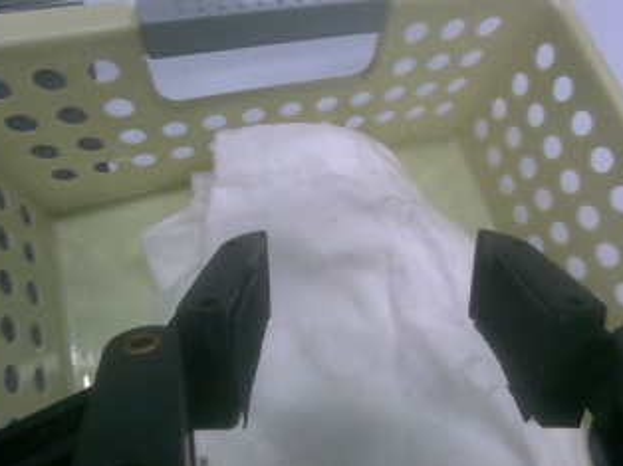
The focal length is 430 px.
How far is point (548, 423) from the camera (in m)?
0.076
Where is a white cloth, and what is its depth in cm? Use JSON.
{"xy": [383, 401], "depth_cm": 13.1}
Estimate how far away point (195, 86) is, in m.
0.155
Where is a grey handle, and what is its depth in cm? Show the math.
Position in the image: (191, 26)
Edges: (141, 28), (381, 28)
Size in the image = 381 - 141 = 240 px
Real size: about 7.7 cm
Distance from the camera = focal length * real size / size in the image = 430 * 7.7 / 240 = 13.8 cm
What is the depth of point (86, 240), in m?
0.179
